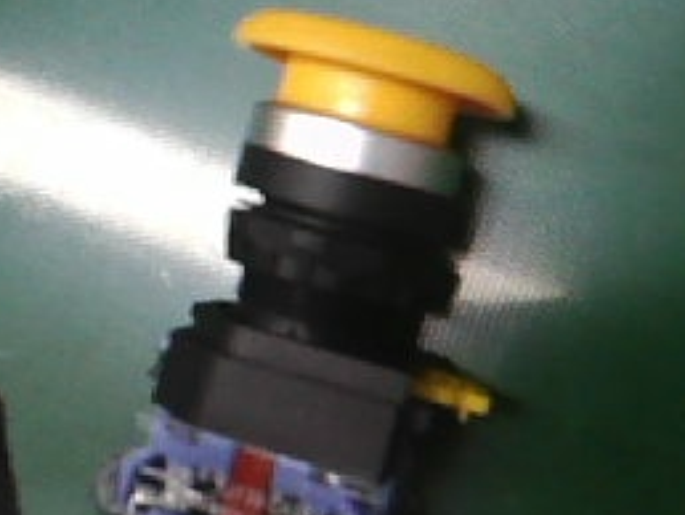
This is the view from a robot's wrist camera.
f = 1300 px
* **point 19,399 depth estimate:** 7.9 inches
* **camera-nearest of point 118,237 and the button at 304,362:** The button at 304,362
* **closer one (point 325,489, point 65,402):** Point 325,489
